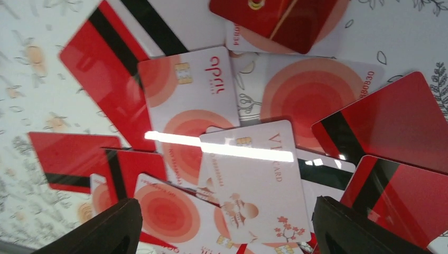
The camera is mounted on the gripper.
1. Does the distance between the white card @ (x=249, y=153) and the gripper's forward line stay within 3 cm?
yes
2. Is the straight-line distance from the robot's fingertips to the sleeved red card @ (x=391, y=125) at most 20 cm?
yes
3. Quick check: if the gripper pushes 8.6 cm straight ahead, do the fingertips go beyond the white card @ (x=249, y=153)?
yes
